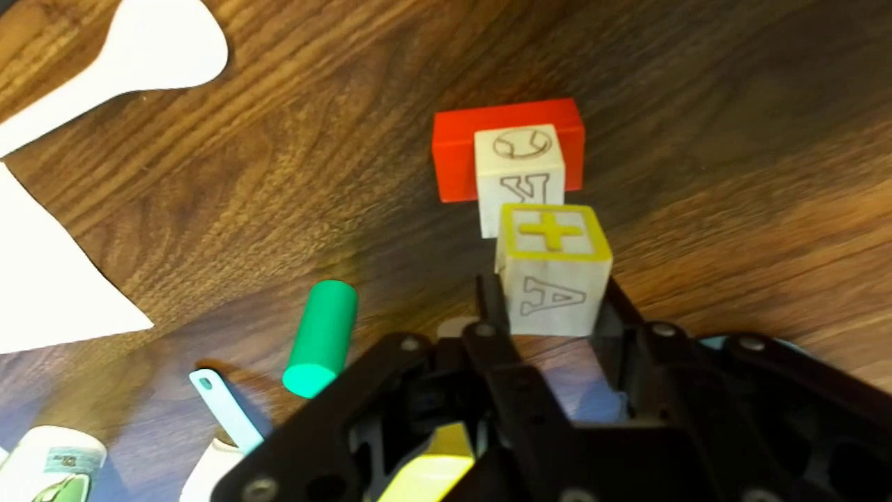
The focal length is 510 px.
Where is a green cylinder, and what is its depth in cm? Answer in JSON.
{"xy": [317, 360], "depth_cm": 24.9}
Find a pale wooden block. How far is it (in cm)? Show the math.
Position in the image: (518, 157)
Endpoints: (477, 185), (564, 176)
Size in pixels = √((564 - 477)² + (185 - 176)²) = 87 px
True size ≈ 3.0 cm
Depth = focal length · true size / size in pixels = 510 · 3.0 / 87 = 17.6 cm
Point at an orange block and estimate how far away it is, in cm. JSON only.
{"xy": [460, 123], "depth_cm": 21.1}
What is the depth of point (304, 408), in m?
0.10
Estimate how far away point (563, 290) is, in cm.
14.6
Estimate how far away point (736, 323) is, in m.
0.31
